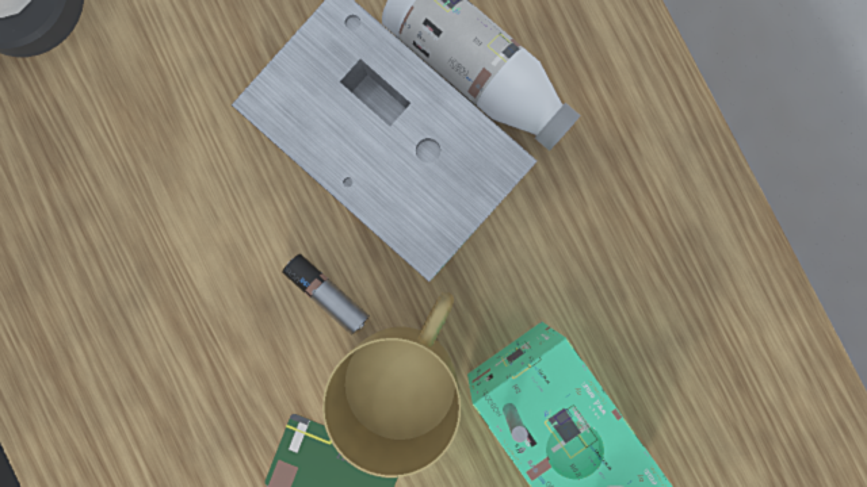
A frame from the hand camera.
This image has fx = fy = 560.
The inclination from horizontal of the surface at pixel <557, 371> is 0 deg.
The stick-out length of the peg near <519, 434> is 1.7 inches.
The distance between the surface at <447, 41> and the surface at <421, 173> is 3.5 inches.
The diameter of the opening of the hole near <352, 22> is 0.4 inches.
